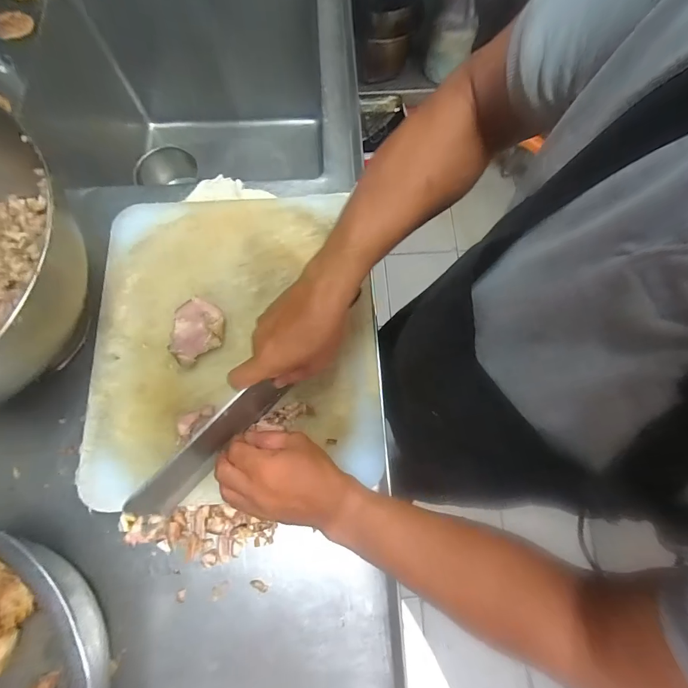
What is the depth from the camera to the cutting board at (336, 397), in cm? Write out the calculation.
Opposite edges: (121, 213), (119, 512)
Physical span across the line of sight ≈ 37.3 cm
Apparent span = √((121 - 119)² + (512 - 213)²) = 299 px
Focal length ≈ 360 px
Distance = focal length × physical span / apparent span = 360 × 37.3 / 299 = 44.9 cm
